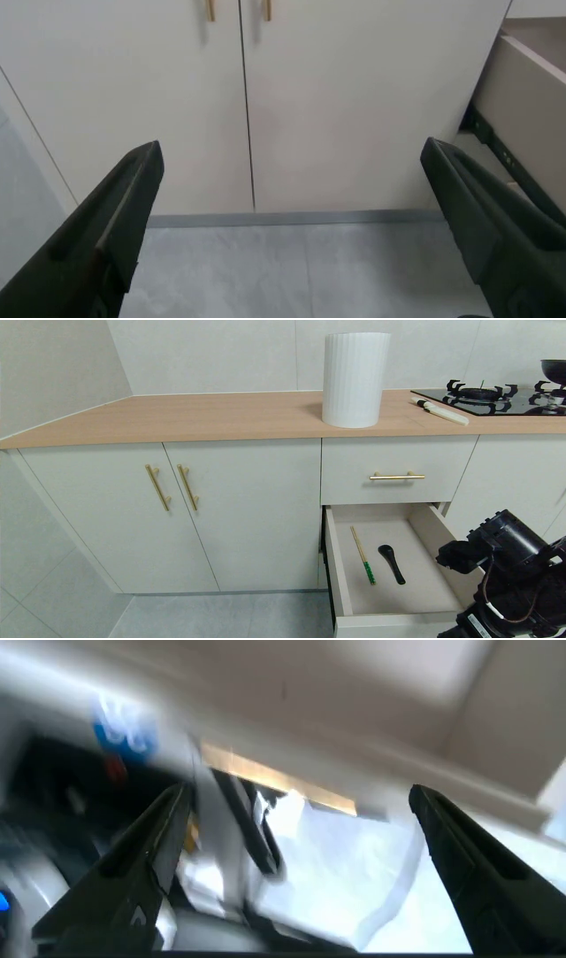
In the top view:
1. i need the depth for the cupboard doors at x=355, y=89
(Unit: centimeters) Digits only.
63.6
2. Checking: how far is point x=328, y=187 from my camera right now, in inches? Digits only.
31.4
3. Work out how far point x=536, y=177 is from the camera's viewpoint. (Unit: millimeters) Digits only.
540
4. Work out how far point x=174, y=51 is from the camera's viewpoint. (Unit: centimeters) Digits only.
56.4
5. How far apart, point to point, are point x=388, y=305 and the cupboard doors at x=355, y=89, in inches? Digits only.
19.7
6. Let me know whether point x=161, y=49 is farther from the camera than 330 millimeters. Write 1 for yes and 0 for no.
1
